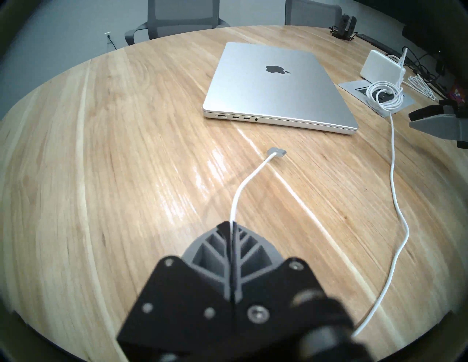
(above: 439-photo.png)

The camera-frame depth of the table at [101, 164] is 0.19 metres.
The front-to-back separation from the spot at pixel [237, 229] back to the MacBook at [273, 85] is 0.17 metres.
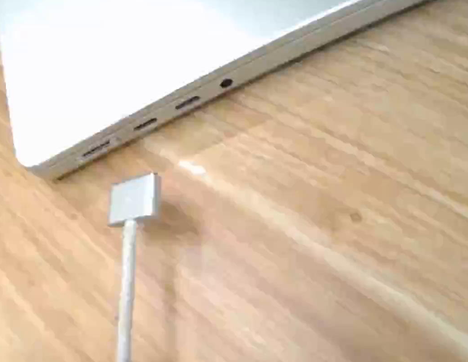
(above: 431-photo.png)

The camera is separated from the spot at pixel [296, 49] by 0.14 metres.
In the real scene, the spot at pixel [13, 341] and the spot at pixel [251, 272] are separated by 0.09 metres, point to point.
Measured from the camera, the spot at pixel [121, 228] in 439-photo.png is 0.15 metres away.
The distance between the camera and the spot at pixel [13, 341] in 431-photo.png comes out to 0.14 metres.
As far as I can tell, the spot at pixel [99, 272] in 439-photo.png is 0.13 metres from the camera.
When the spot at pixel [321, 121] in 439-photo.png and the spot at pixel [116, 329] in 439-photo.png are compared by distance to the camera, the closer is the spot at pixel [116, 329] in 439-photo.png.
